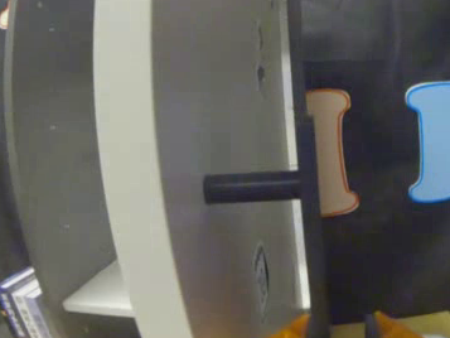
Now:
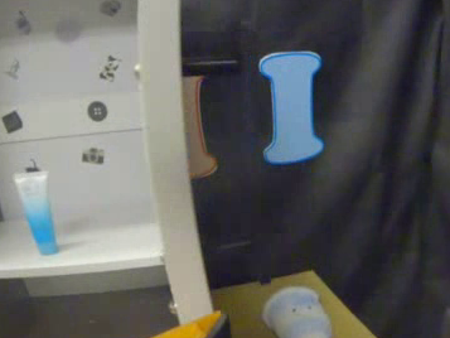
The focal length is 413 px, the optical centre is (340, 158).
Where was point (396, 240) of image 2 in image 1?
out of view
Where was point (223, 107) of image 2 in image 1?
[368, 141]
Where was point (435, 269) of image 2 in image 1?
out of view
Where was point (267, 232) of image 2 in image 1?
[408, 272]
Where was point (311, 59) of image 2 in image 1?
out of view
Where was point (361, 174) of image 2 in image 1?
out of view
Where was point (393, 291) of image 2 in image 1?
out of view
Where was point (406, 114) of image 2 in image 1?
out of view
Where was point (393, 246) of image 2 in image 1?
out of view
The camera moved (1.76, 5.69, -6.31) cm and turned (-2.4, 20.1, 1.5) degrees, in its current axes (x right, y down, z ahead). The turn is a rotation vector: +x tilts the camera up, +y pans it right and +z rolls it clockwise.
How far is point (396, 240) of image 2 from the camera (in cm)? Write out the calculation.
Match in image 1: out of view, so can't triangulate
Estimated depth ≈ 120.1 cm
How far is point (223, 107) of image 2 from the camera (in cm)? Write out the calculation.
Match in image 1: (368, 141)
Lens distortion: too large to triangulate
Estimated depth ≈ 91.3 cm
